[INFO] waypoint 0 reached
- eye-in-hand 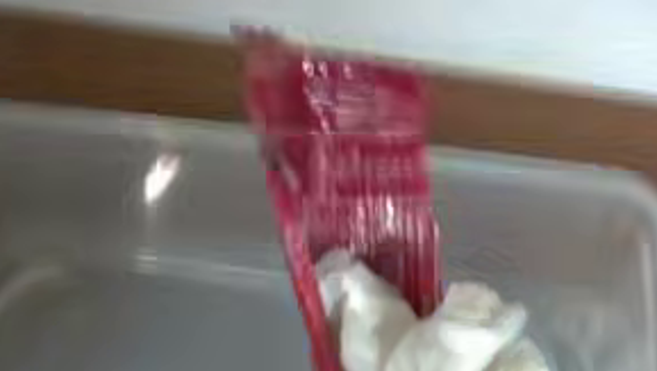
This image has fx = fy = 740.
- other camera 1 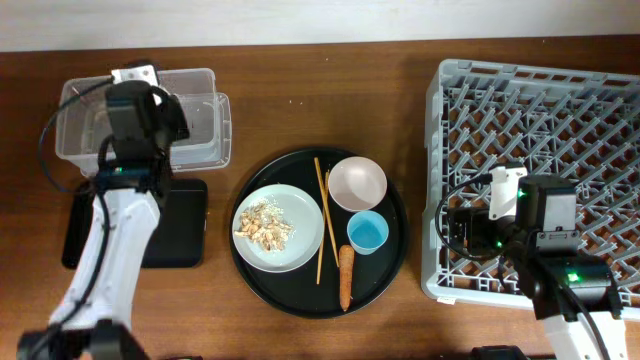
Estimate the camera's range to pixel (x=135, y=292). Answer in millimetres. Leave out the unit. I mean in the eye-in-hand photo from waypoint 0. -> 380
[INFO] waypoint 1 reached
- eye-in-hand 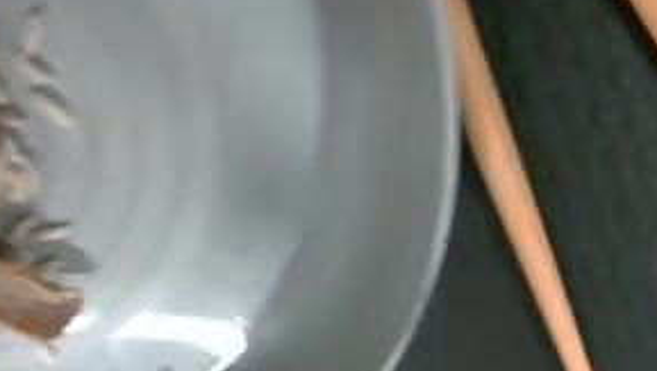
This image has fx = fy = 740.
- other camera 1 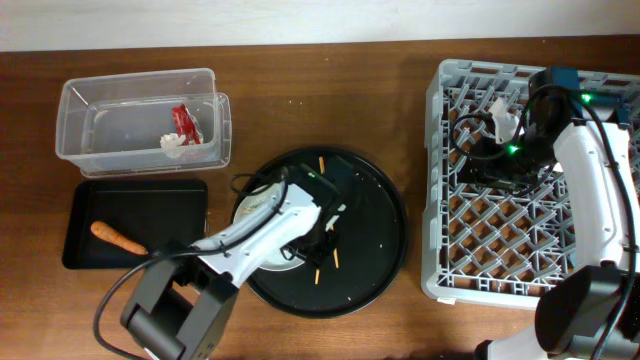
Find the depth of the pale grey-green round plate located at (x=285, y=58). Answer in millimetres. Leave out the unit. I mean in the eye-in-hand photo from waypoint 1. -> 116
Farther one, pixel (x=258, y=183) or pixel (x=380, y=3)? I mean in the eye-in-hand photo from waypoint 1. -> pixel (x=258, y=183)
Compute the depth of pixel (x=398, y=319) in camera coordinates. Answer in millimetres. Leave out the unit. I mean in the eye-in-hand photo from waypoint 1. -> 123
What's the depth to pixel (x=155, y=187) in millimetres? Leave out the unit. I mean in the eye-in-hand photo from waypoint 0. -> 377
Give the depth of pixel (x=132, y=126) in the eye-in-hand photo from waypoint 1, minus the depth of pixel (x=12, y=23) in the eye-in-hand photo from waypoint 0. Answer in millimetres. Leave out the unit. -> -398
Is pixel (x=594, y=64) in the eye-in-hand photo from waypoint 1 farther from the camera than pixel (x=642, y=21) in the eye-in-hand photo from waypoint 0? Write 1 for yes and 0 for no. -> 0
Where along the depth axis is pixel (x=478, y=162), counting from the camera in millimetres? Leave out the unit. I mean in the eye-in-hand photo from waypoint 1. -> 121
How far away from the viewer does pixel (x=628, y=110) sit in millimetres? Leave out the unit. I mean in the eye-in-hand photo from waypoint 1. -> 118
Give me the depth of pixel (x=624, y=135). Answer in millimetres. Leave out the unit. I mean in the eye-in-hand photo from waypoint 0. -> 415
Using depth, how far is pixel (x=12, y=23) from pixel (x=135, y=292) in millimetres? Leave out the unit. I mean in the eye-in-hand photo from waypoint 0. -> 246
